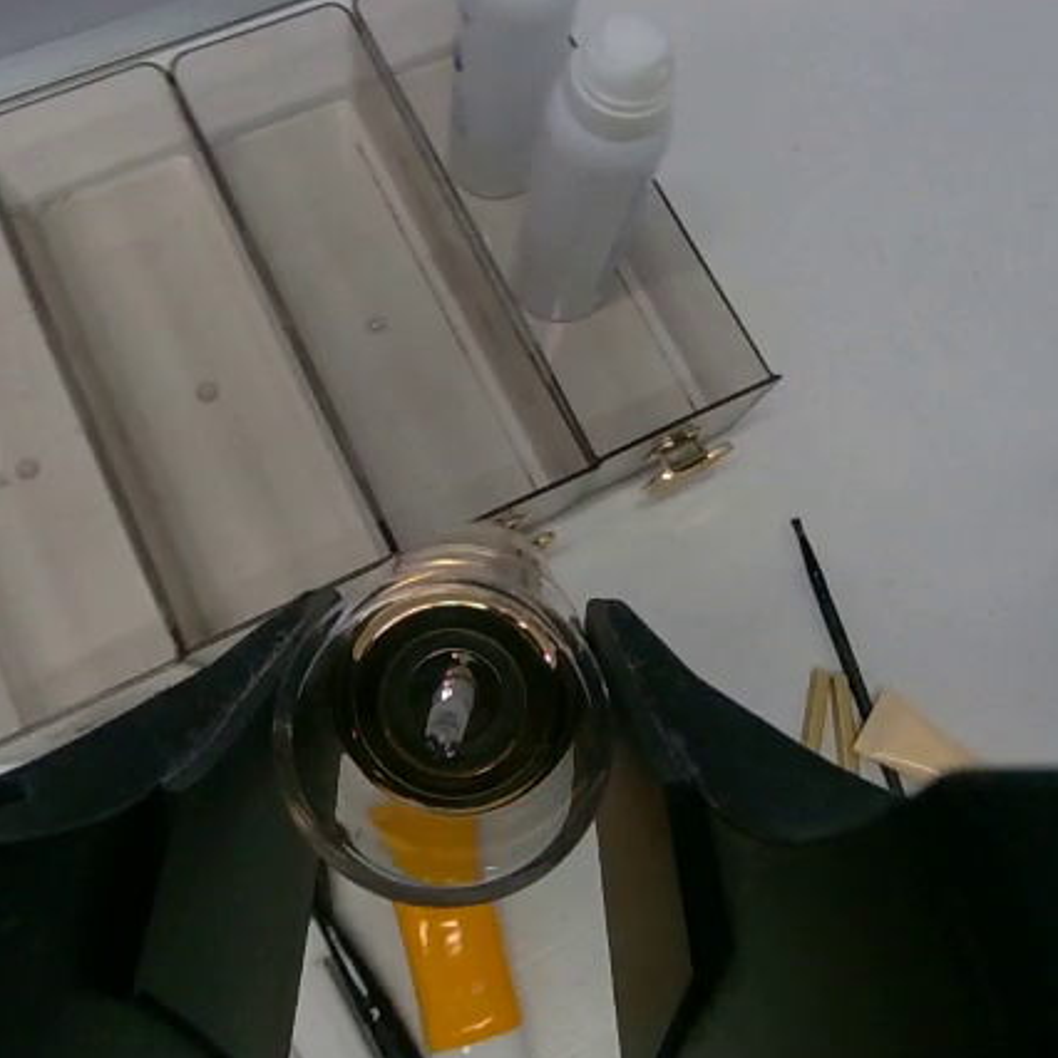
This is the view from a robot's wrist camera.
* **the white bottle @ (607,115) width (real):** 1.6 inches
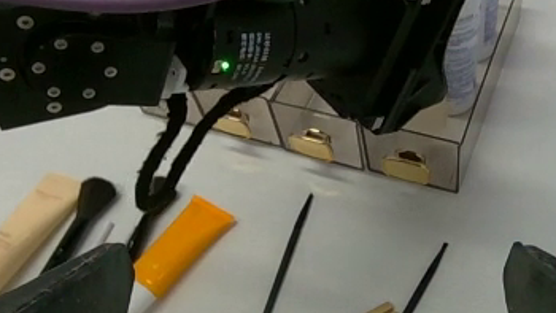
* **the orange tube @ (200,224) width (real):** 1.4 inches
